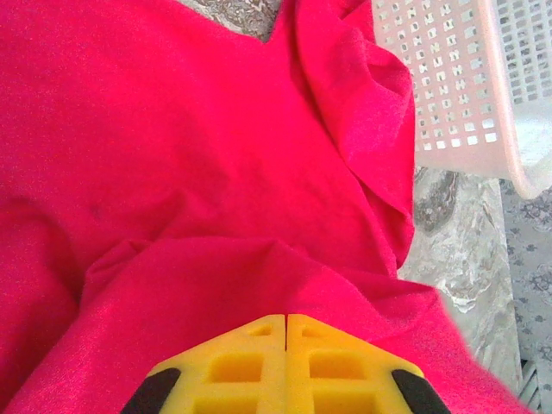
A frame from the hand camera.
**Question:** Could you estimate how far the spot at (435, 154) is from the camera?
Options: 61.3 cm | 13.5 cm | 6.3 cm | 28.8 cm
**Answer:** 28.8 cm

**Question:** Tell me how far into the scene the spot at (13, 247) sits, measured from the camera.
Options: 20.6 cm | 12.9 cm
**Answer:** 12.9 cm

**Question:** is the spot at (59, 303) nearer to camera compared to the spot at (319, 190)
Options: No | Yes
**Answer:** Yes

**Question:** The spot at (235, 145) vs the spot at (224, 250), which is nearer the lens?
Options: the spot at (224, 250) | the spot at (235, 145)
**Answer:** the spot at (224, 250)

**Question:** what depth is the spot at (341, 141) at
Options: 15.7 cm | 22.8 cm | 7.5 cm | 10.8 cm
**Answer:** 22.8 cm

